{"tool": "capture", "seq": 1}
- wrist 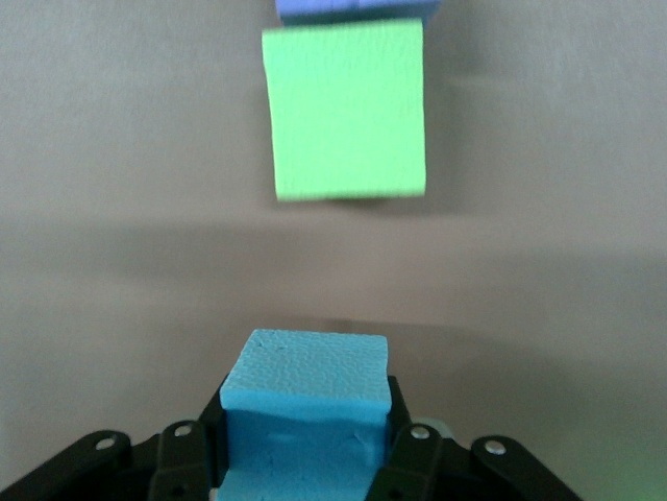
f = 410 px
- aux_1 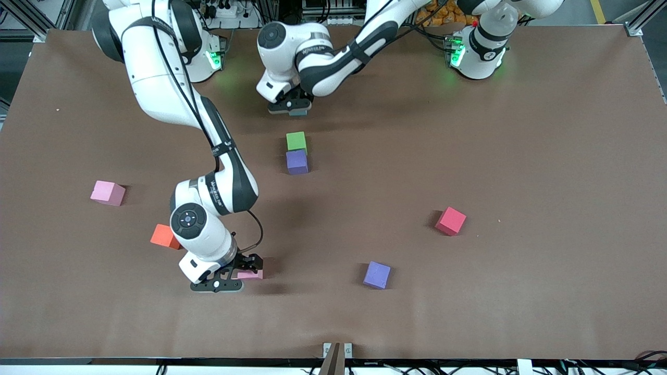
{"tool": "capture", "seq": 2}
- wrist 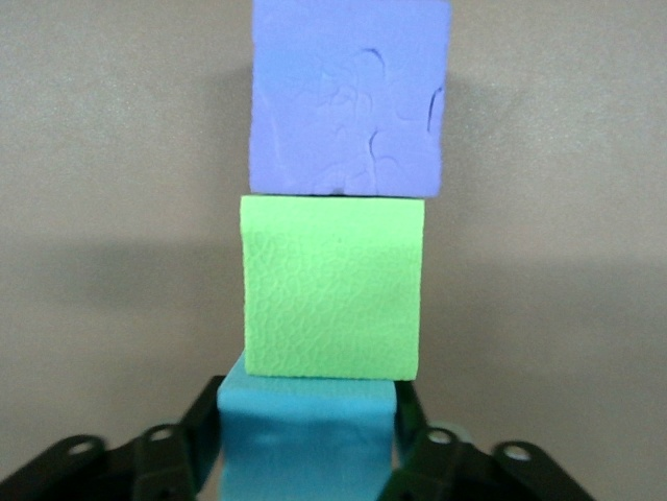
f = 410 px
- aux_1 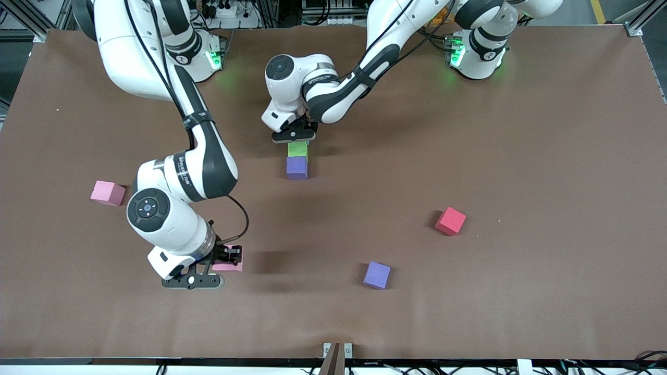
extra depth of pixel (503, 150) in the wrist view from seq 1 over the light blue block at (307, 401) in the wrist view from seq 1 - 79 millimeters
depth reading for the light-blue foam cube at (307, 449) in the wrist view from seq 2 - 130 millimeters
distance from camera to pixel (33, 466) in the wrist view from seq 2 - 97 millimeters
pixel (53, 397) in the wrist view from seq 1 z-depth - 248 millimeters
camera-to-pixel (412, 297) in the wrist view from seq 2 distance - 127 millimeters
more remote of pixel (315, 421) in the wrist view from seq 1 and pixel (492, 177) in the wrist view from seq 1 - pixel (492, 177) in the wrist view from seq 1
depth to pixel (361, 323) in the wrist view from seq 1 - 227 millimeters
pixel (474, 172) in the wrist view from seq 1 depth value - 204 millimeters
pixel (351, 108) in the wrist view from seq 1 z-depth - 145 millimeters
